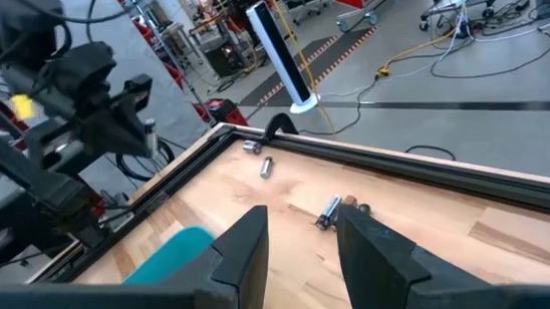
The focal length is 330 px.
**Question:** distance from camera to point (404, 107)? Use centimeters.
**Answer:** Around 208.0 cm.

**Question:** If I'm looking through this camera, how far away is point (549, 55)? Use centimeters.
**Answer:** Around 179.3 cm.

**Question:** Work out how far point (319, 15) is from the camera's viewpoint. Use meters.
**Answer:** Around 4.934 m.

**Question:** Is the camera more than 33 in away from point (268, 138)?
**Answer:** No.

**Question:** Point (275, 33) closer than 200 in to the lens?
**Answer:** Yes.

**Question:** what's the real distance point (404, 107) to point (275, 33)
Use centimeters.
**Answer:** Around 111.9 cm.

